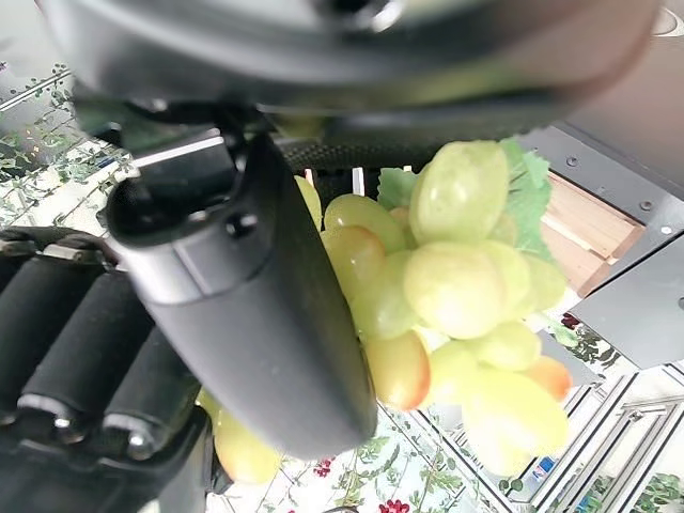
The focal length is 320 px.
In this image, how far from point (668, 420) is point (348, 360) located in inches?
60.25

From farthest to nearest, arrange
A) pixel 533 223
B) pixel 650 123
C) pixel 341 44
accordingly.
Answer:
pixel 650 123, pixel 533 223, pixel 341 44

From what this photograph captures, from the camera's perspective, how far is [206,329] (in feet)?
0.17

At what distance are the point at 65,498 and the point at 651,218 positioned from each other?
0.52m

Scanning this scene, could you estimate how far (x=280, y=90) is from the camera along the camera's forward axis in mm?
47

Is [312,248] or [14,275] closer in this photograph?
[312,248]

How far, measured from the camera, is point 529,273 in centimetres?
9.7

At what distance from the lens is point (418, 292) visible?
0.248ft

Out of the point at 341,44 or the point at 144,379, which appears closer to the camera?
the point at 341,44

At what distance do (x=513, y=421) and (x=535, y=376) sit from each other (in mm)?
16

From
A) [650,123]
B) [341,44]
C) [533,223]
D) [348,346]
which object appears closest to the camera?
[341,44]

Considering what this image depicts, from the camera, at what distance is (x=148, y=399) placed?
3.18 inches

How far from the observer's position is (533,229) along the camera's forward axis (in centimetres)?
10.4

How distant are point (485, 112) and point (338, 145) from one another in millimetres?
28

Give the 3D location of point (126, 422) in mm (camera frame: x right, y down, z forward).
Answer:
(-53, 38, 78)

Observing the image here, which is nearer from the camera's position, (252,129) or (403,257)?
(252,129)

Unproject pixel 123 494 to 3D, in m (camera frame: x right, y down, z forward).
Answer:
(-0.054, 0.056, 0.078)

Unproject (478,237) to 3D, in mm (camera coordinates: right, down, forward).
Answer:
(34, -7, 81)

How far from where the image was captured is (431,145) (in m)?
0.07

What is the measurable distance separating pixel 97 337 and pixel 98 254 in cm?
2.9

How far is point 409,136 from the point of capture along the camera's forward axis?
0.206ft

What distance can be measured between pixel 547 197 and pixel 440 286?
0.07 meters

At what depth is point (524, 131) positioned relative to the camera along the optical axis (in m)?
0.06
